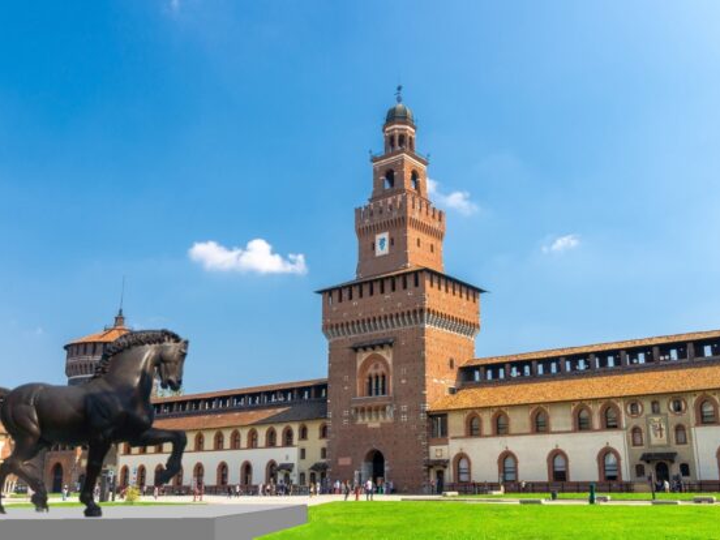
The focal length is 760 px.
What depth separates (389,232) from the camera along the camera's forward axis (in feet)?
240

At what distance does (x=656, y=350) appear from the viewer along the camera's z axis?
5641cm

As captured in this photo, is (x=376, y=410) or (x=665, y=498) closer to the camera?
(x=665, y=498)

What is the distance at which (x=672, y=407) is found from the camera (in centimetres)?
5106

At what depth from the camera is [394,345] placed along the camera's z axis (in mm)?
65829

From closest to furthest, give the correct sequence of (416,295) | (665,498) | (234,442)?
(665,498), (416,295), (234,442)

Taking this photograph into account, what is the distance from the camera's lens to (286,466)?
2897 inches

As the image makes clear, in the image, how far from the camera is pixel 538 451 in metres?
56.6

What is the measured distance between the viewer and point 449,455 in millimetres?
61320

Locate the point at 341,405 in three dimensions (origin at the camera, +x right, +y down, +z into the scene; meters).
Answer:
(-1.67, 12.15, 68.43)

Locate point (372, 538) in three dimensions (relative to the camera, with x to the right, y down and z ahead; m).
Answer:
(0.32, 6.78, 19.17)

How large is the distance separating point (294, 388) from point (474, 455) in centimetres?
2523

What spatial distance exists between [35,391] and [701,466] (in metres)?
45.2

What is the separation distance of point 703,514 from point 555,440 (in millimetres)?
30151

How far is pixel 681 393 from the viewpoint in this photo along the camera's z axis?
5050 cm

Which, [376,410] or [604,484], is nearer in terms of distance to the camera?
[604,484]

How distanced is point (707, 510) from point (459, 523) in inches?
446

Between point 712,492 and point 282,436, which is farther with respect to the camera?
point 282,436

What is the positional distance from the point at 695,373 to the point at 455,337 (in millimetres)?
22061

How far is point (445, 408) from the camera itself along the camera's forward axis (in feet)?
203

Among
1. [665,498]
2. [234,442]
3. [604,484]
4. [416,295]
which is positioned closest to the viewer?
[665,498]

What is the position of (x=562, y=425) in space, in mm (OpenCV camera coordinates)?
(15220, 11707, 55886)

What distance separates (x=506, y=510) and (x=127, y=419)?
63.3 ft
